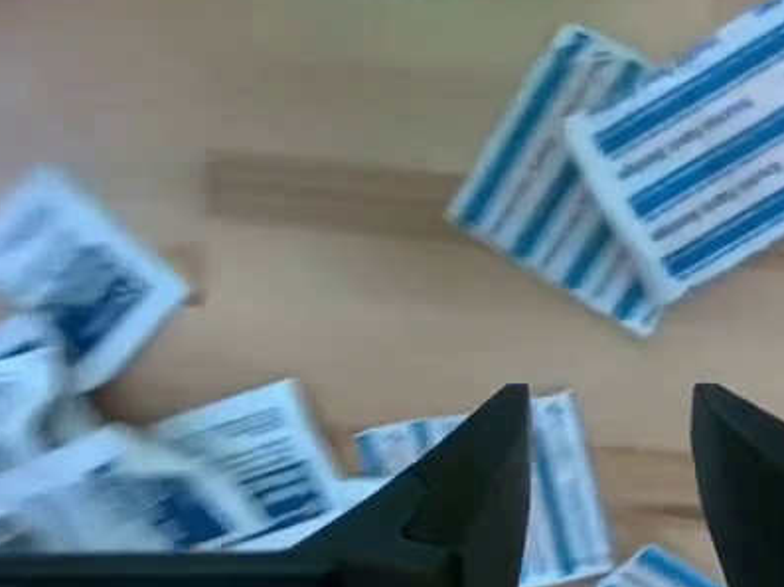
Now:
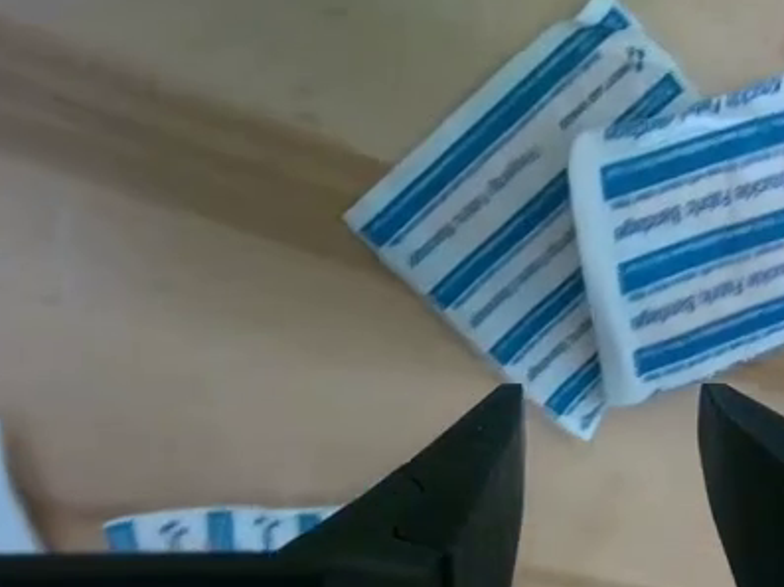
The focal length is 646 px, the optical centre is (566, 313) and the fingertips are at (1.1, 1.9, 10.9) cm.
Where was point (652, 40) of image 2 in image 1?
[614, 42]
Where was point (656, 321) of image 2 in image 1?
[671, 233]
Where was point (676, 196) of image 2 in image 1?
[658, 141]
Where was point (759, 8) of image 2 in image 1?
out of view
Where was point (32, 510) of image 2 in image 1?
[323, 429]
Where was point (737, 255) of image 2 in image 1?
[723, 171]
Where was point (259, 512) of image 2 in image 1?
[445, 420]
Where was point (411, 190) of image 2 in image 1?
[480, 187]
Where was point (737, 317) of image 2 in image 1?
[739, 217]
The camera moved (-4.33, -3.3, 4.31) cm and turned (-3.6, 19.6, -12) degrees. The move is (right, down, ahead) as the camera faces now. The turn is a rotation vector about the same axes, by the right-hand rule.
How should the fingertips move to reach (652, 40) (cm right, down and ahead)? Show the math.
Match in image 1: (614, 42)
Lens distortion: small
With the camera's turn undone = (614, 42) rotated by (3.6, -19.6, 12) degrees = (452, -20)
Disparity in x = 452 - 652 = -200 px
Pixels from centre = 452 - 566 = -114 px
Depth = (focal length · move right - pixels from centre · move ahead) / disparity = (646 · (-4.33) - (-114) · 4.31) / (-200) = (-2797.18 - (-491.34)) / (-200) = -2305.84 / (-200) = 11.5 cm
Right of the camera = (x - centre x) · depth / focal length = (652 - 566) · 11.5 / 646 = 1.5 cm
Down from the camera = (y - centre y) · depth / focal length = (40 - 313) · 11.5 / 646 = -4.9 cm
Offset = (right, down, depth) - fingertips = (1.5, -4.9, 11.5) - (1.1, 1.9, 10.9) = (0.4, -6.8, 0.6) cm
Between the fingers? no
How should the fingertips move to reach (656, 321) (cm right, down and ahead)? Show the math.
Match in image 1: (671, 233)
Lens distortion: small
With the camera's turn undone = (671, 233) rotated by (3.6, -19.6, 12) degrees = (468, 192)
Disparity in x = 468 - 656 = -188 px
Pixels from centre = 468 - 566 = -98 px
Depth = (focal length · move right - pixels from centre · move ahead) / disparity = (646 · (-4.33) - (-98) · 4.31) / (-188) = (-2797.18 - (-422.38)) / (-188) = -2374.8 / (-188) = 12.6 cm
Right of the camera = (x - centre x) · depth / focal length = (656 - 566) · 12.6 / 646 = 1.8 cm
Down from the camera = (y - centre y) · depth / focal length = (321 - 313) · 12.6 / 646 = 0.2 cm
Offset = (right, down, depth) - fingertips = (1.8, 0.2, 12.6) - (1.1, 1.9, 10.9) = (0.7, -1.7, 1.7) cm
Between the fingers? no
